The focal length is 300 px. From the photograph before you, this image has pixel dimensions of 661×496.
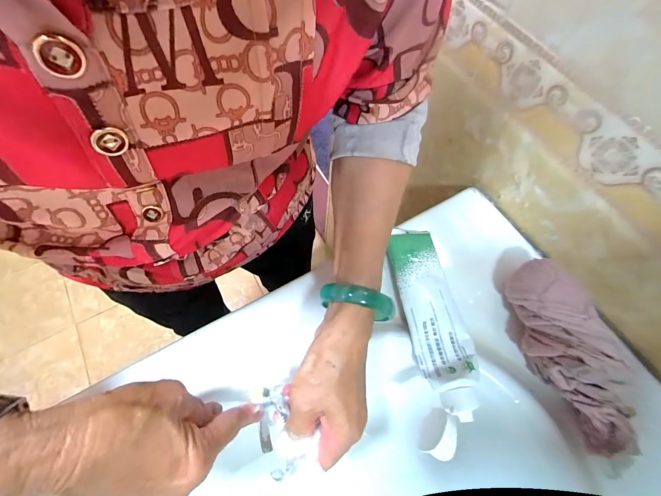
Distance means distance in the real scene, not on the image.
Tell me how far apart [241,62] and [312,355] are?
0.615 ft

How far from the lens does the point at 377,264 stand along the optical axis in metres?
0.243

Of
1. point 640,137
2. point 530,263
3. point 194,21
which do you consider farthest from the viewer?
point 530,263

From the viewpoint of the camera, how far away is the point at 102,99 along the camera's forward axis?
0.112m

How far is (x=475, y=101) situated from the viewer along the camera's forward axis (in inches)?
13.16

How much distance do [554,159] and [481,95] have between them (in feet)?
0.337

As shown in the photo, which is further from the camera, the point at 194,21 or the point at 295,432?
the point at 295,432

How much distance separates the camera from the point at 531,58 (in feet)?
0.863

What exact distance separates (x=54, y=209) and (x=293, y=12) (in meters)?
0.156

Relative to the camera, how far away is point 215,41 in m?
0.117

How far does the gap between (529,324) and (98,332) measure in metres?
1.230

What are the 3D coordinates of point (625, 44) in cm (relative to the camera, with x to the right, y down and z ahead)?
(20.1, -13.9, 20.5)

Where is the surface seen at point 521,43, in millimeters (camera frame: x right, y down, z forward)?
(167, -179, 263)

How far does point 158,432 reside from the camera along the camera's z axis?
17.1 cm

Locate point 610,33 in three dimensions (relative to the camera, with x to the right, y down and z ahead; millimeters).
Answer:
(196, -150, 211)

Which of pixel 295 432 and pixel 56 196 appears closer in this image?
pixel 56 196

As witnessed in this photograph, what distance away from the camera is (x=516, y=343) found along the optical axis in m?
0.293

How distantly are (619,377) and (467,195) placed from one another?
22.7 cm

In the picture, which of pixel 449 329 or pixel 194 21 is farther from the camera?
pixel 449 329

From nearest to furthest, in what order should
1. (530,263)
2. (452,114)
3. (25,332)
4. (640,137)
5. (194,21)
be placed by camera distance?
(194,21), (640,137), (530,263), (452,114), (25,332)

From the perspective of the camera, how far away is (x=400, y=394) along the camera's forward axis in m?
0.308

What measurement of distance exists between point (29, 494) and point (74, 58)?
7.53 inches

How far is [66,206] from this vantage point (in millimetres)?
162
